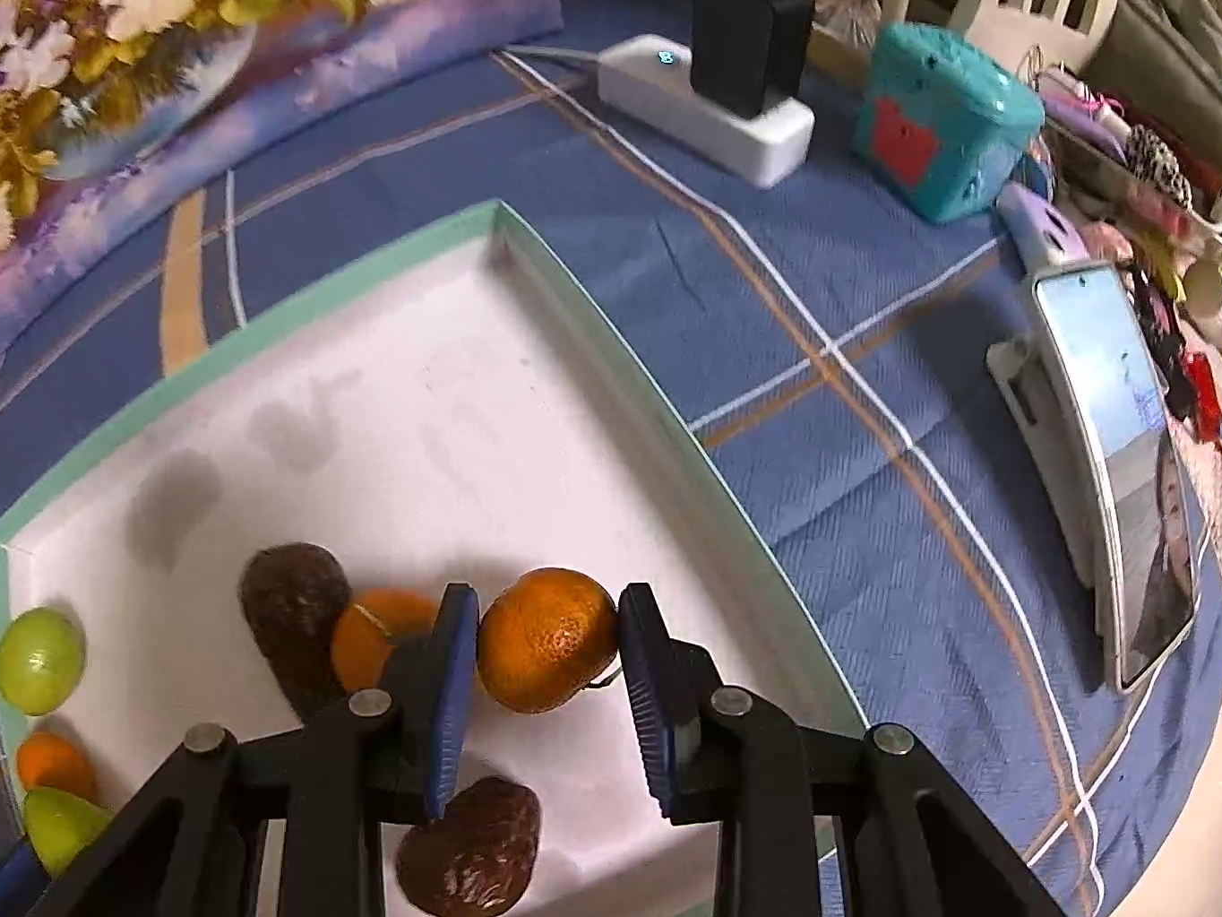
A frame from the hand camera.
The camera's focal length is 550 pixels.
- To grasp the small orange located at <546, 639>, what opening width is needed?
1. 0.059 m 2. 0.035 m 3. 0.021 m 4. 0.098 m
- 2
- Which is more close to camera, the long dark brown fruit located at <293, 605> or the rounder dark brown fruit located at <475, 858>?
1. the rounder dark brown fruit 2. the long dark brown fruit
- 1
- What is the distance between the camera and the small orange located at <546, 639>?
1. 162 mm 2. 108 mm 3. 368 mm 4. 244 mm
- 2
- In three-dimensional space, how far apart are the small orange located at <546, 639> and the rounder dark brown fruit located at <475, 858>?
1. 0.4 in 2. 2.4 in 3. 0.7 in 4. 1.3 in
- 2
